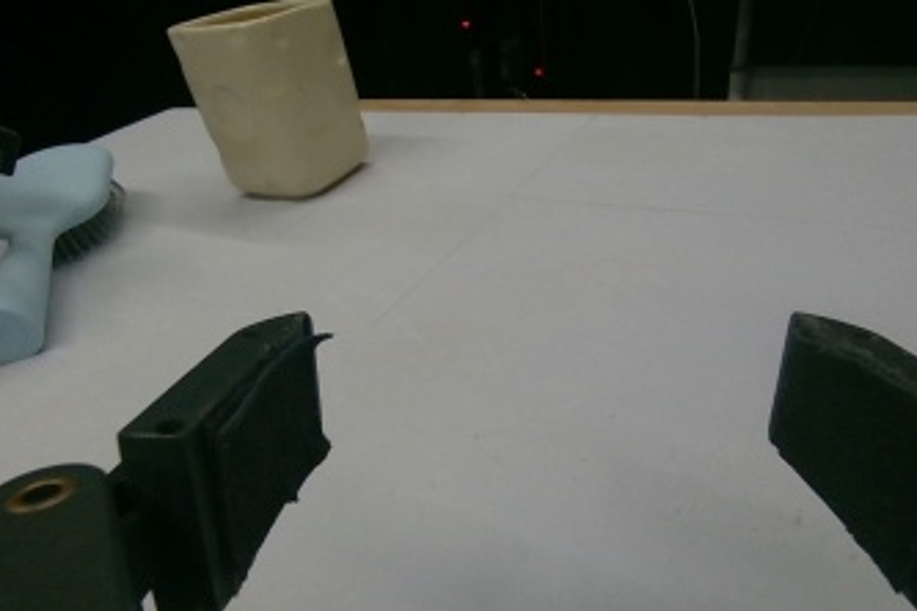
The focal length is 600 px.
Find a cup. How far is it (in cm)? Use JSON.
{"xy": [260, 50], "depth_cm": 33.6}
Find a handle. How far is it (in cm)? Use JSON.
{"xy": [1, 328], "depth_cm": 26.8}
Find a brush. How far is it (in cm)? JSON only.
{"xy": [50, 210], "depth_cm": 34.7}
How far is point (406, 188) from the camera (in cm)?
38.5
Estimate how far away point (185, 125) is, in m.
0.611
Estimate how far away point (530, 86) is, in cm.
196.6
